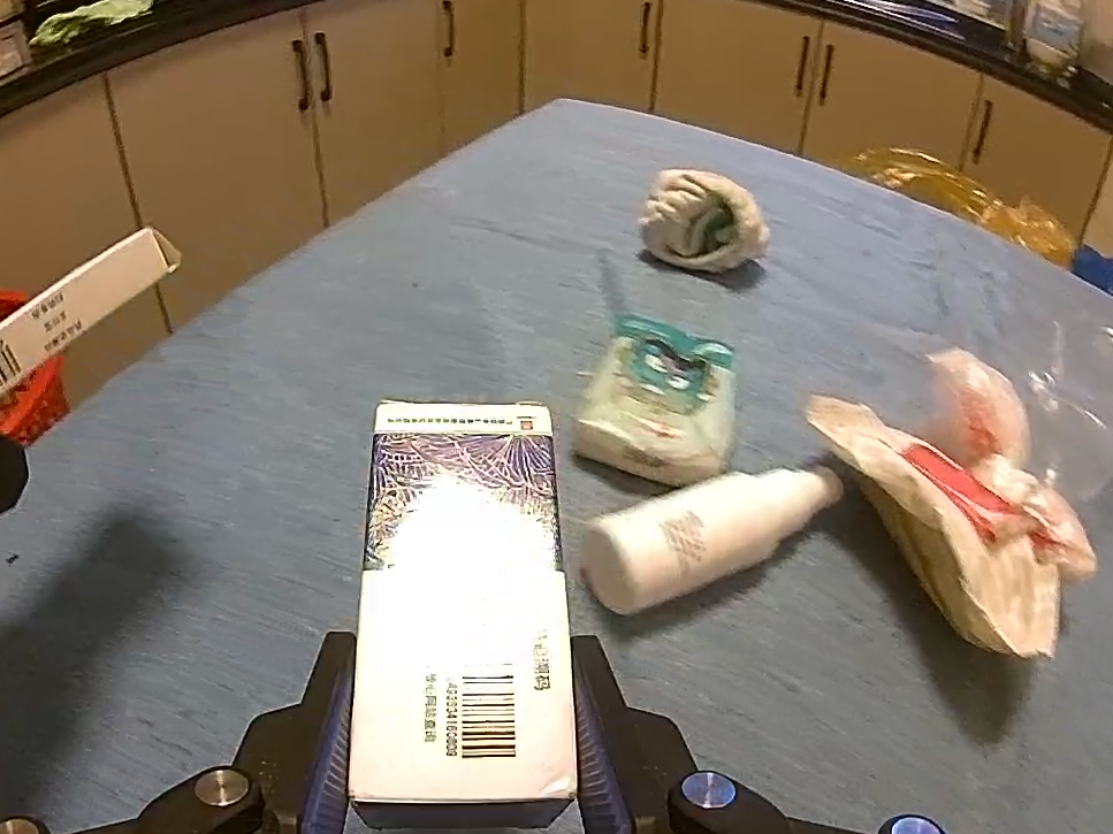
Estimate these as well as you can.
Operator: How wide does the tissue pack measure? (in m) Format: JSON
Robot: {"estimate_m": 0.056}
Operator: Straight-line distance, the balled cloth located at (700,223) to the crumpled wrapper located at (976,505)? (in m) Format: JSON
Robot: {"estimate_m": 0.206}
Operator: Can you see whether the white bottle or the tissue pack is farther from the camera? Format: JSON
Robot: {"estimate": "tissue pack"}
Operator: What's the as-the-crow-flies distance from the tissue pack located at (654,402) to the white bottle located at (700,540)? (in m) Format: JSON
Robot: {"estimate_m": 0.068}
